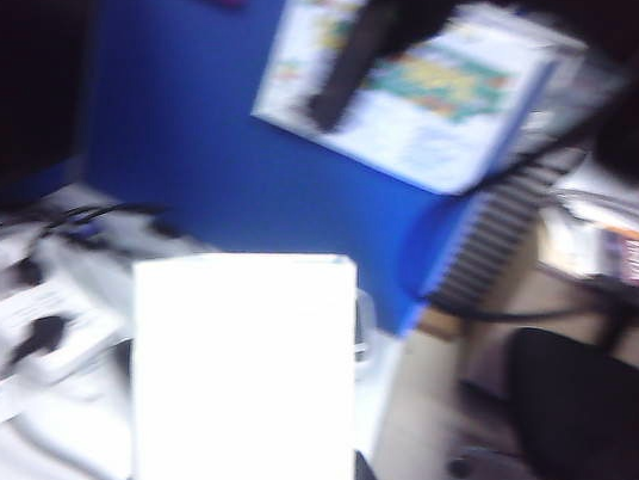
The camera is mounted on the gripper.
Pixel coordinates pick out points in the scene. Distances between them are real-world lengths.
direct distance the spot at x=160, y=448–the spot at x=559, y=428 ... 122.8 cm
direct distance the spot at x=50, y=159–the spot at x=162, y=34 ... 24.7 cm
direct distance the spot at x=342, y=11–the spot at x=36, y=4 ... 32.4 cm
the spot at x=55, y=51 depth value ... 50.2 cm
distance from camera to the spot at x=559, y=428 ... 114.0 cm
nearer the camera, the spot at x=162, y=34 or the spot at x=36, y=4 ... the spot at x=36, y=4
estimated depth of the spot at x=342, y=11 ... 62.8 cm
